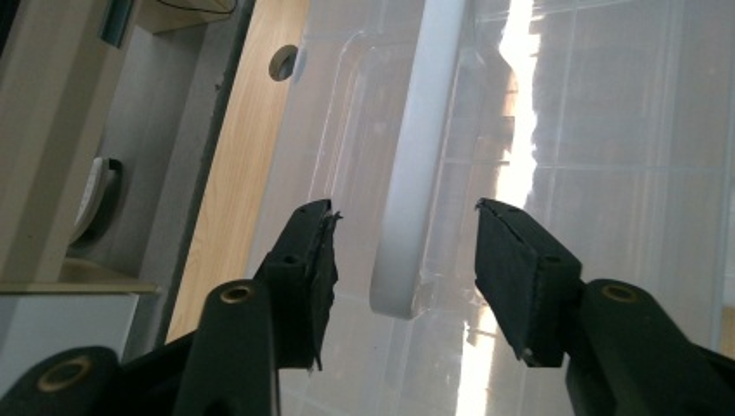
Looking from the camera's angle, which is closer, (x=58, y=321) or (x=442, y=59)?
(x=442, y=59)

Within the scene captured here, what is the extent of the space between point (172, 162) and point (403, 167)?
1652 millimetres

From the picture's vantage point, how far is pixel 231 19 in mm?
1542

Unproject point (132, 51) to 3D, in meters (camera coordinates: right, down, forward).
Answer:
(-1.184, -0.785, 1.873)

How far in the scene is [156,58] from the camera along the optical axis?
1.752 m

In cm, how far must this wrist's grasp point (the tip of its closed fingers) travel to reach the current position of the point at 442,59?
5.5

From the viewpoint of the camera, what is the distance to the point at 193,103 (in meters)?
1.552

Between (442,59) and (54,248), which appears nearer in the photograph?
(442,59)

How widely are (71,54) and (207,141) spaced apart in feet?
1.554

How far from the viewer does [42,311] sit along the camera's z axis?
1.112 m

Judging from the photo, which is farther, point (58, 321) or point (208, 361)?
point (58, 321)

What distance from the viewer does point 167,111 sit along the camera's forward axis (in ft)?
5.333

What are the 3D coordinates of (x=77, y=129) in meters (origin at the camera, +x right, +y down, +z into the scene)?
(-0.911, -0.245, 1.166)

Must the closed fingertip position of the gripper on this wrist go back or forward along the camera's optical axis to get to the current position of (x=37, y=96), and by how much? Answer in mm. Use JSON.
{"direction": "forward", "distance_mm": 960}

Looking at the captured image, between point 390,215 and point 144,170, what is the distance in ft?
5.908

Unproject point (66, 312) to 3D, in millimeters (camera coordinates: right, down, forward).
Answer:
(-945, 331, 1168)

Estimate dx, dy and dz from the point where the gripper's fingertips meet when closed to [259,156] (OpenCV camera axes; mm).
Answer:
(-142, -69, 342)

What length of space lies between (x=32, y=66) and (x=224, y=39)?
0.667m

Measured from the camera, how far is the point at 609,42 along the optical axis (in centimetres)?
25.1

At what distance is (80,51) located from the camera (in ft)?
3.785

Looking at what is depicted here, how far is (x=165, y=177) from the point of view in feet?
5.046

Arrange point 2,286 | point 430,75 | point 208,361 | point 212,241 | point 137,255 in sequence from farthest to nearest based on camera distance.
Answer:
point 137,255 → point 2,286 → point 212,241 → point 430,75 → point 208,361

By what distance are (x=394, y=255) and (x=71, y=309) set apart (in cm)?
146.2

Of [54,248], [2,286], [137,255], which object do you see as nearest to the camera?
[2,286]

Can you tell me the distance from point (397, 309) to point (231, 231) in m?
0.385

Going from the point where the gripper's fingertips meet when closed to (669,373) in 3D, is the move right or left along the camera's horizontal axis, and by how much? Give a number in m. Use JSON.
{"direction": "right", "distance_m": 0.030}

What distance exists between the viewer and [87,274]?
1378 mm
